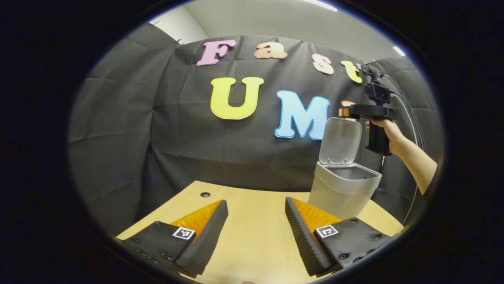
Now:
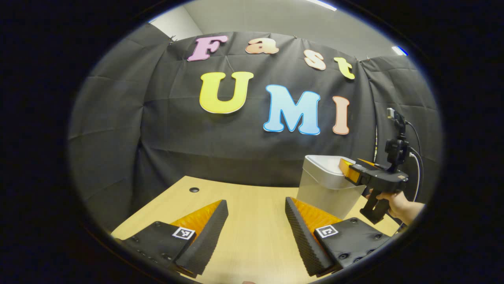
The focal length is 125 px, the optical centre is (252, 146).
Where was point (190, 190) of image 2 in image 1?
[201, 195]
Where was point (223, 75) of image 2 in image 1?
[234, 80]
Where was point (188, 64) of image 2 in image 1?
[197, 69]
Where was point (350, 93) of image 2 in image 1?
[358, 97]
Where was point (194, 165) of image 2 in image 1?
[205, 170]
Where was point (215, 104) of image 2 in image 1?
[227, 110]
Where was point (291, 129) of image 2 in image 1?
[302, 135]
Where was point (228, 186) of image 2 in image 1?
[239, 191]
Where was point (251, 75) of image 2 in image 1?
[261, 80]
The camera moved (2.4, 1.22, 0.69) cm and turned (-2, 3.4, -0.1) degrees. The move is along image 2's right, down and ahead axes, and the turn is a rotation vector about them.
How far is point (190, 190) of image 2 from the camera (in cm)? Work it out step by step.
Match in image 1: (201, 195)
Lens distortion: too large to triangulate
Estimated depth: about 61.0 cm
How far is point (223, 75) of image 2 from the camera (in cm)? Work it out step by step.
Match in image 1: (234, 80)
Lens distortion: too large to triangulate
Estimated depth: about 63.7 cm
